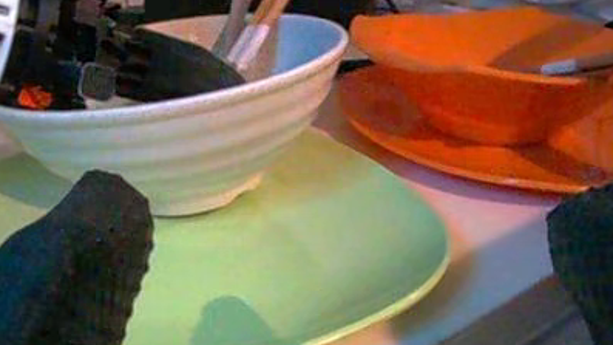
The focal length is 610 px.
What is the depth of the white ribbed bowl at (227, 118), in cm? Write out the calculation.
True size ~ 11.4 cm
Opposite edges: (55, 173), (331, 86)
Apparent size = sqrt((331 - 55)**2 + (173 - 86)**2) = 289 px
Depth = focal length * true size / apparent size = 610 * 11.4 / 289 = 24.1 cm
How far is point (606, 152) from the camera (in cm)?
35.1
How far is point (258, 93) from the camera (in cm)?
21.6
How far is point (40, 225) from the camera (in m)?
0.077
